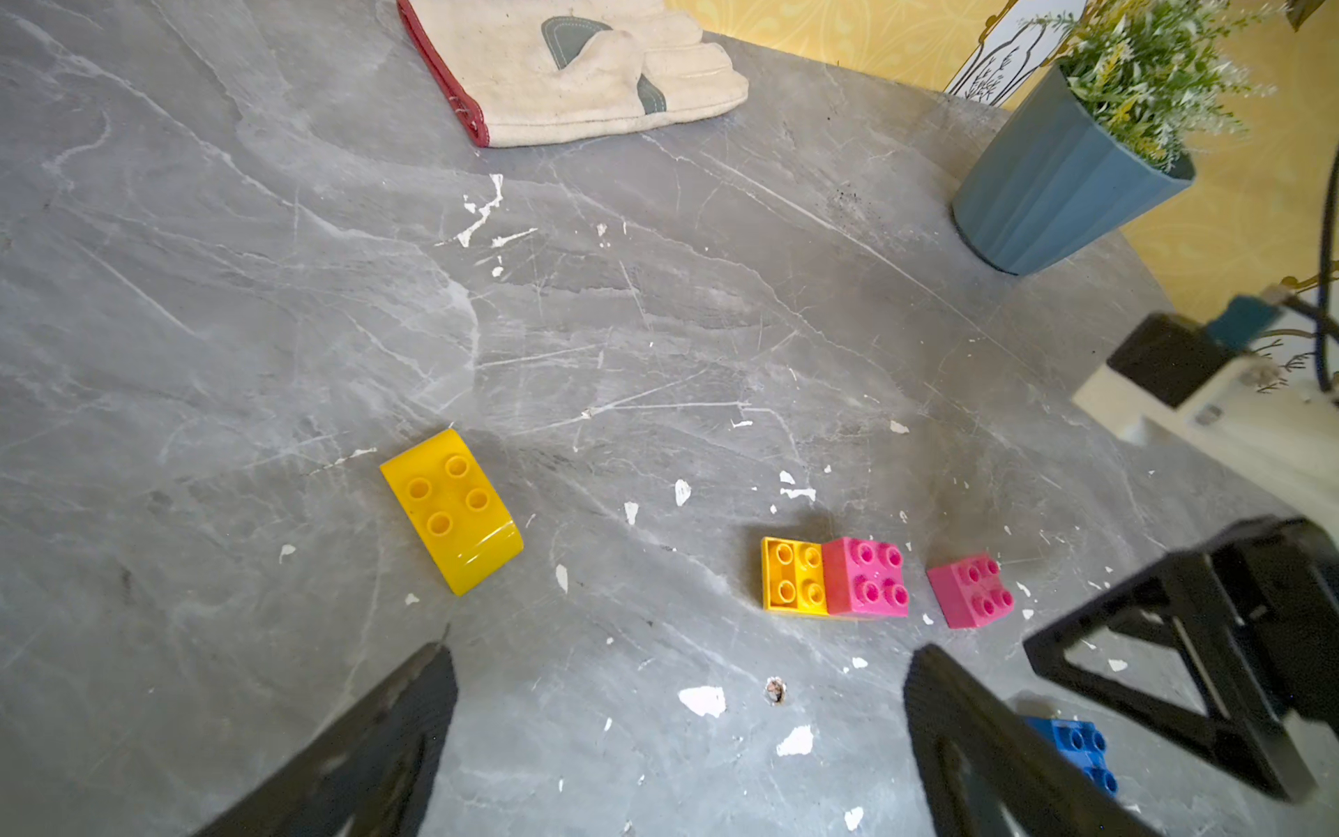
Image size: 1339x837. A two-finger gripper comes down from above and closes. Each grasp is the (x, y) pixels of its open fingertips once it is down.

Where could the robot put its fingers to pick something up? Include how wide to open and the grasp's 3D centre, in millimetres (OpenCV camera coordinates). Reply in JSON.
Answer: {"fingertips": [[391, 552], [510, 476]], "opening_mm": 54, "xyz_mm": [-95, 44, 204]}

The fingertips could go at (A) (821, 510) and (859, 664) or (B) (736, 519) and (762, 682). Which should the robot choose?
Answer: A

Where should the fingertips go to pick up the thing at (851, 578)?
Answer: [[813, 525], [824, 642]]

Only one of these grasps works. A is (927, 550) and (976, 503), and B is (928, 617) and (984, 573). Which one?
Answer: B

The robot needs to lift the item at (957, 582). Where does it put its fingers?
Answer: [[932, 520], [1000, 664]]

